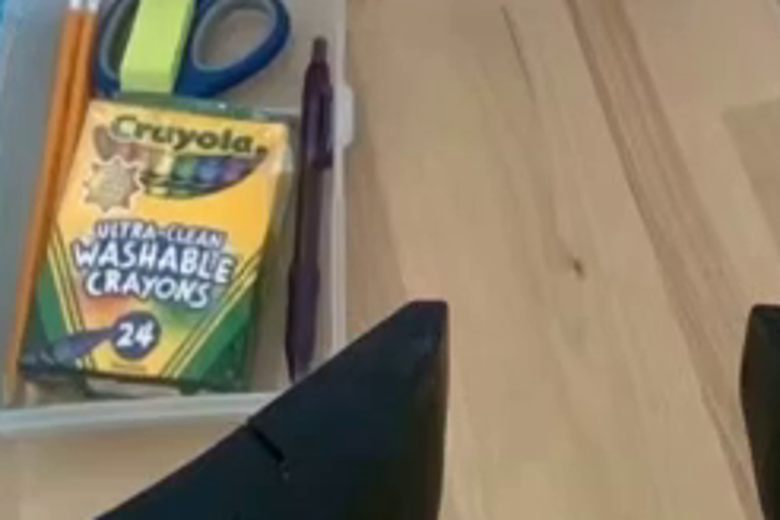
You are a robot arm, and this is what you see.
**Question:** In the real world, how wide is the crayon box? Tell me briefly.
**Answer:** Looks like 77 millimeters.

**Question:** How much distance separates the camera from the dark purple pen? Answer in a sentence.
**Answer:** The depth is 376 millimeters.

